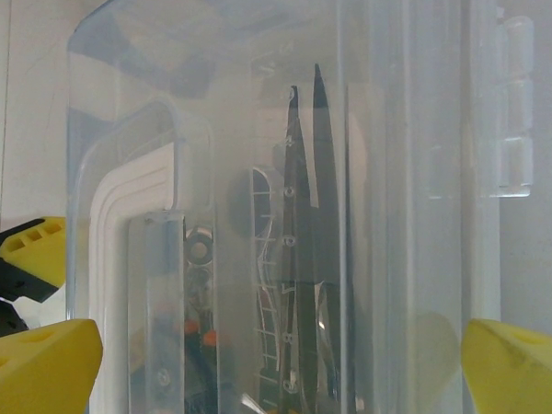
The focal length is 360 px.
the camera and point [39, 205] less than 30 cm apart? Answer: nope
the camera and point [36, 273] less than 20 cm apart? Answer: nope
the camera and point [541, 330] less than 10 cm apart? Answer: nope
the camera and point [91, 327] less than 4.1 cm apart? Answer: nope
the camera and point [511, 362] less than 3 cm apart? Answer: nope
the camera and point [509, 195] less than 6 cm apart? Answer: nope
